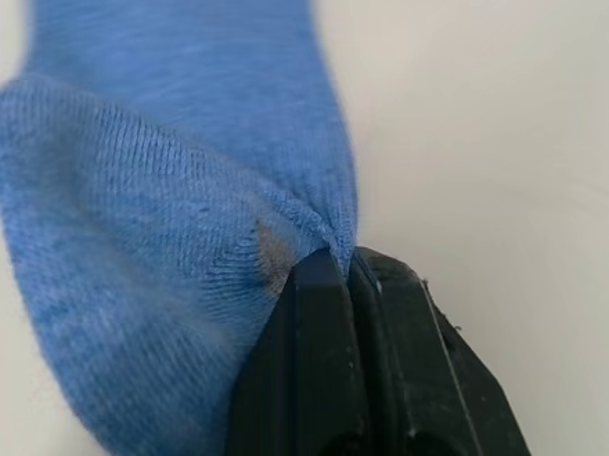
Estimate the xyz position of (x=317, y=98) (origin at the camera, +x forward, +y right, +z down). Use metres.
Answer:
(0.115, 0.003, -0.027)

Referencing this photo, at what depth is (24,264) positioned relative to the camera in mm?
76

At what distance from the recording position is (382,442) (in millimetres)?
61

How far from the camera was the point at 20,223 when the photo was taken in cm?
7.9

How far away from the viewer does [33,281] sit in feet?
0.244

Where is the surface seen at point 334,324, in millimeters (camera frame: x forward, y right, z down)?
(68, 4, 12)

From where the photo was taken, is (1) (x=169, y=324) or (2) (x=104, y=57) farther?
(2) (x=104, y=57)

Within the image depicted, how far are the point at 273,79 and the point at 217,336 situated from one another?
0.208 ft

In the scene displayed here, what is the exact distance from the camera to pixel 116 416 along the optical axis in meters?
0.064

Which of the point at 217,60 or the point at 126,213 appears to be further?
the point at 217,60

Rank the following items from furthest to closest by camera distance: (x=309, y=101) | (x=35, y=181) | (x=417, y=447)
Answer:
1. (x=309, y=101)
2. (x=35, y=181)
3. (x=417, y=447)

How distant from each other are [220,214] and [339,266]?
0.079ft

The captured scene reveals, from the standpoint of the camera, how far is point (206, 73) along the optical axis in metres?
0.117

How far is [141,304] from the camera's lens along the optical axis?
0.243 ft

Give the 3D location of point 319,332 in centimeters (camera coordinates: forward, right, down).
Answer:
(6.7, 0.2, 1.3)

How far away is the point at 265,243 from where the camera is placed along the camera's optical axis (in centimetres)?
9.1

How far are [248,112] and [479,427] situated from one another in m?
0.075

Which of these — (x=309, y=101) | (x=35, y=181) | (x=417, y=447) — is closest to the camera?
(x=417, y=447)

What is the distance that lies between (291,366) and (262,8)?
0.098 m

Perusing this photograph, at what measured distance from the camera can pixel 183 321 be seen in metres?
0.075

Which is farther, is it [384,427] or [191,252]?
[191,252]

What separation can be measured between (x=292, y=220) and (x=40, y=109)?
0.049 meters
